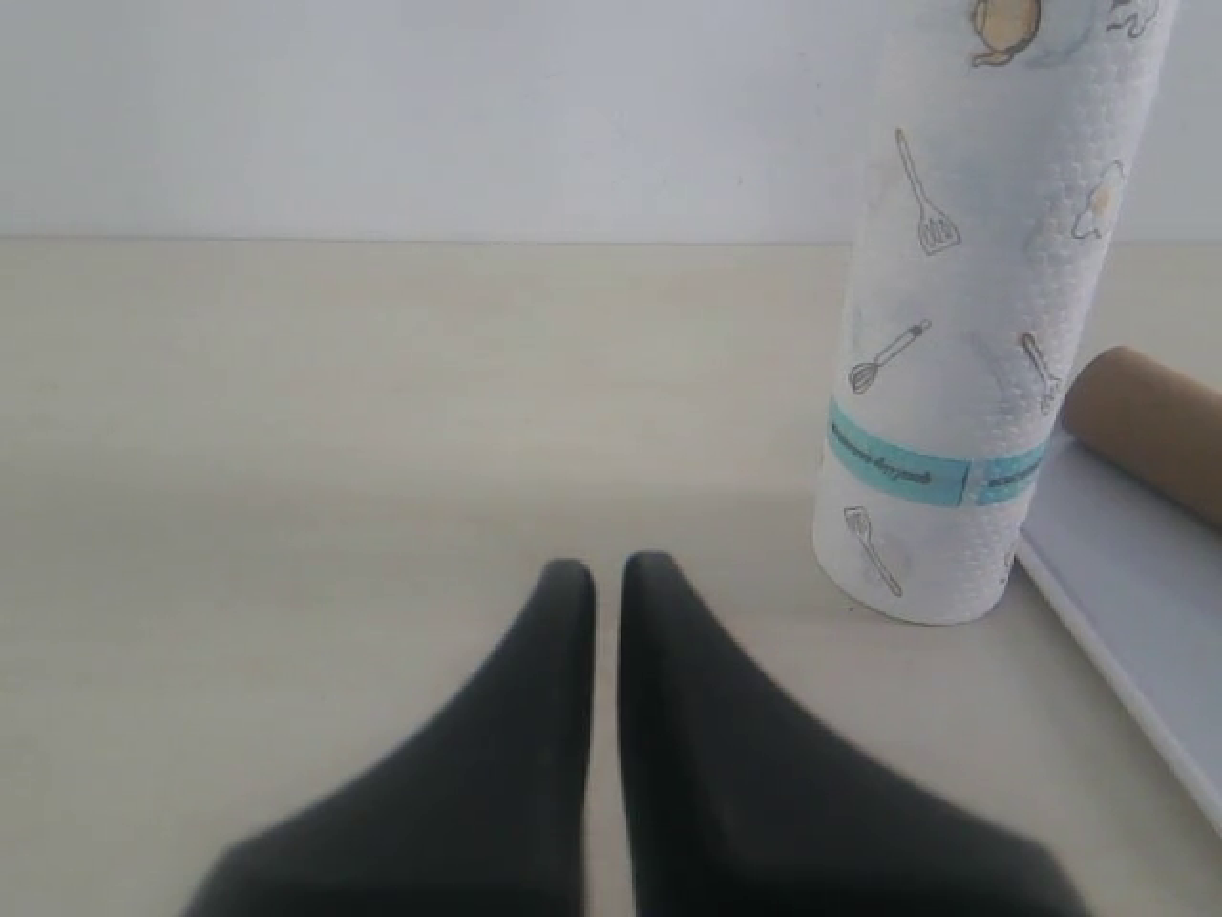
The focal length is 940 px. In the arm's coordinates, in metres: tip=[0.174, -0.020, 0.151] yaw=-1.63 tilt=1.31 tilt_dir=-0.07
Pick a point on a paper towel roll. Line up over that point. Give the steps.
Paper towel roll: pixel (976, 342)
Where the gripper would land: below the picture
Offset right in the picture: about 0.119 m
Offset up in the picture: about 0.180 m
Picture right, in the arm's axes = (cos(yaw), sin(yaw)) = (cos(-1.63), sin(-1.63)) = (-0.059, -0.998)
Picture up, in the arm's axes = (-sin(yaw), cos(yaw)) = (0.998, -0.059)
Move = offset right * picture right + offset up * picture up = 0.119 * (-0.059, -0.998) + 0.180 * (0.998, -0.059) = (0.173, -0.129) m
Target = tip + move = (0.174, -0.020) + (0.173, -0.129) = (0.347, -0.149) m
Distance to move = sqrt(0.173^2 + (-0.129)^2) = 0.216 m
Already lined up (within 0.02 m)? 0.216 >= 0.02, so no
